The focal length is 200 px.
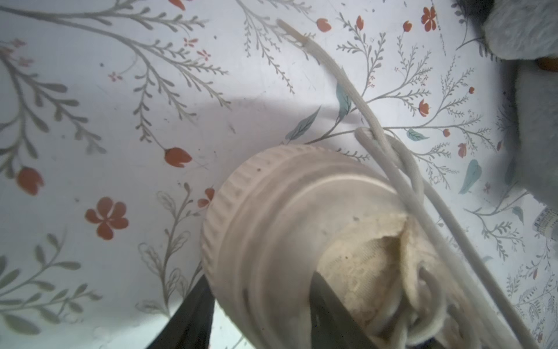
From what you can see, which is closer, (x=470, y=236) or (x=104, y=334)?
(x=104, y=334)

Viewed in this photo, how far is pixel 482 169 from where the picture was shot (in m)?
0.15

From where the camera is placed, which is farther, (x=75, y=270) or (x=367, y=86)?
(x=367, y=86)

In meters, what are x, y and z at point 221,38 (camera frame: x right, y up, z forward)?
(-0.020, 0.059, 0.091)

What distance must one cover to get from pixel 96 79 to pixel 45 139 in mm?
29

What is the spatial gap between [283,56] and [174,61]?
0.05 m

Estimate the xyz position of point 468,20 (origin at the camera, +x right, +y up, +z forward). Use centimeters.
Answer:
(14.3, 10.0, 13.7)

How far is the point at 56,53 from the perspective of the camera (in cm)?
7.5

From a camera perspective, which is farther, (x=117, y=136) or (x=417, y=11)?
(x=417, y=11)

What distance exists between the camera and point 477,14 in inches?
5.47

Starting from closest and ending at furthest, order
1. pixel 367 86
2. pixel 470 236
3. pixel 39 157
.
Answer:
pixel 39 157, pixel 367 86, pixel 470 236

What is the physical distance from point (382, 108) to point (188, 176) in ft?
0.39

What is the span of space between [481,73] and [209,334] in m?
0.24

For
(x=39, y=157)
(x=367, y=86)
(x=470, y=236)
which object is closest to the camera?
(x=39, y=157)

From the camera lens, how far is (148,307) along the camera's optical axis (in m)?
0.09

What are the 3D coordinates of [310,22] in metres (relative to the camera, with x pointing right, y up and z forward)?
(0.024, 0.075, 0.103)

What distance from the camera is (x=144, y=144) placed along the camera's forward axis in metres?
0.09

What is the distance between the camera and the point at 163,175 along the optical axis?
8.9 cm

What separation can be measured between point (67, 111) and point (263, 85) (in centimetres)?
8.2

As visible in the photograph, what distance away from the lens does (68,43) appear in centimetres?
7.5

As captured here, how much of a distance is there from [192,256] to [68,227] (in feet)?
0.17

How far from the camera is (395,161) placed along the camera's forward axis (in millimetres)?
128

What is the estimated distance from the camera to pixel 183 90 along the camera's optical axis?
0.09 metres
